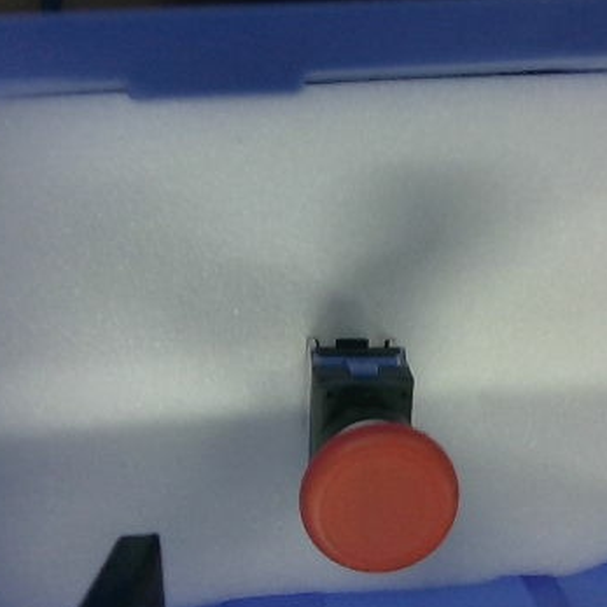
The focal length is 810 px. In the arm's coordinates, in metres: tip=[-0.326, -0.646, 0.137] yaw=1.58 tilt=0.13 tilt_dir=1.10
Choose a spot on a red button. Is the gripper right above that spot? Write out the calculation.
Red button: at (378, 501)
Spot straight below the gripper: (380, 480)
Gap right in the picture ≈ -0.001 m
Gap up in the picture ≈ -0.005 m
Picture right, in the arm's axes = (cos(yaw), sin(yaw)) = (cos(1.58), sin(1.58)) = (-0.009, 1.000)
Picture up, in the arm's axes = (-sin(yaw), cos(yaw)) = (-1.000, -0.009)
Move = gap right * picture right + gap up * picture up = -0.001 * (-0.009, 1.000) + (-0.005) * (-1.000, -0.009) = (0.005, -0.001) m
Target = tip + move = (-0.326, -0.646) + (0.005, -0.001) = (-0.321, -0.647) m
Distance to move = sqrt(0.005^2 + (-0.001)^2) = 0.005 m
Lined up (within 0.02 m)? 0.005 < 0.02, so yes
